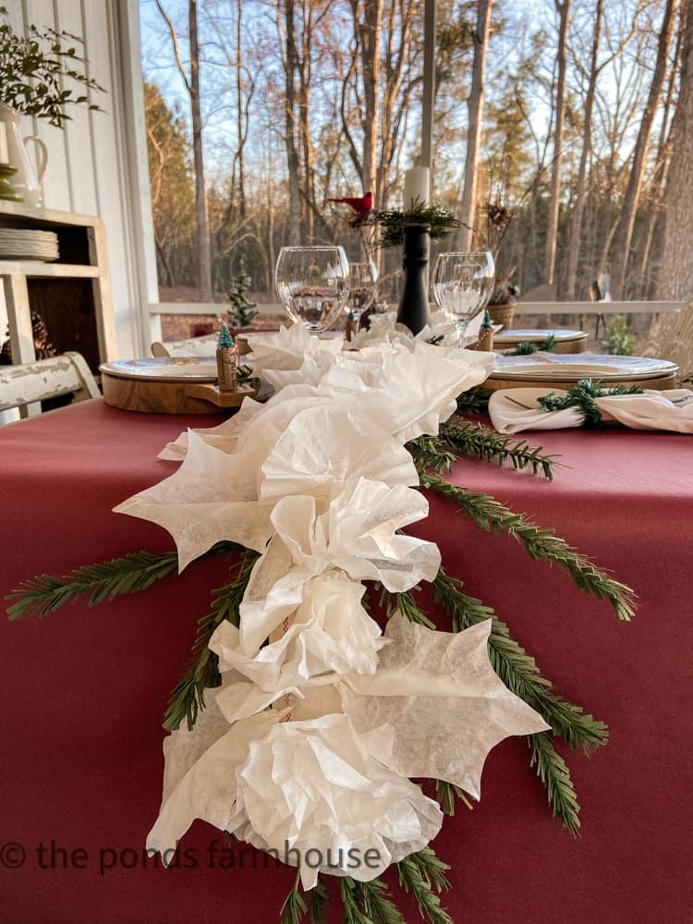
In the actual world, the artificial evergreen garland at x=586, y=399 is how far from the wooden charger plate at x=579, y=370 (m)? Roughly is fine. 0.3 m.
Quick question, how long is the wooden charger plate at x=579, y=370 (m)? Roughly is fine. 0.3 m.
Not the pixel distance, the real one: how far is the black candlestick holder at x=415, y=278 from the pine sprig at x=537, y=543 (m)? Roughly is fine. 1.1 m.
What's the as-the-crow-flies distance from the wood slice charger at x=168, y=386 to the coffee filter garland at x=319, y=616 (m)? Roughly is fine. 0.7 m.
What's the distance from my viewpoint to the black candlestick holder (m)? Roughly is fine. 1.9 m.
